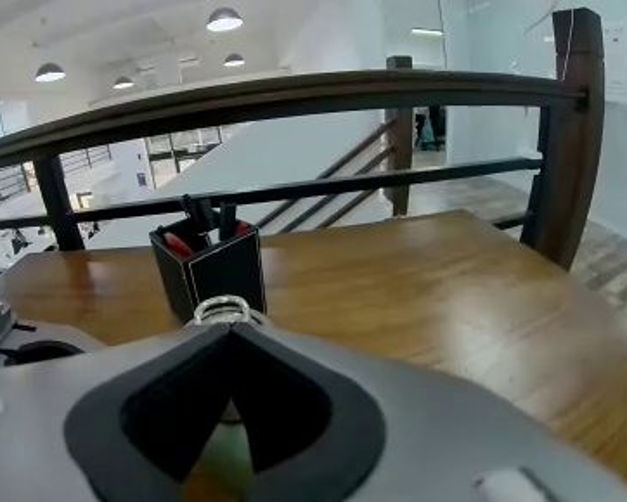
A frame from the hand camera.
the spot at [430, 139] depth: 474.2 cm
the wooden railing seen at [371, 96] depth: 46.8 cm
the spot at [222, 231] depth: 23.7 cm
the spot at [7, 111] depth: 227.5 cm
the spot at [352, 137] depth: 205.5 cm
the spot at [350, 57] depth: 252.7 cm
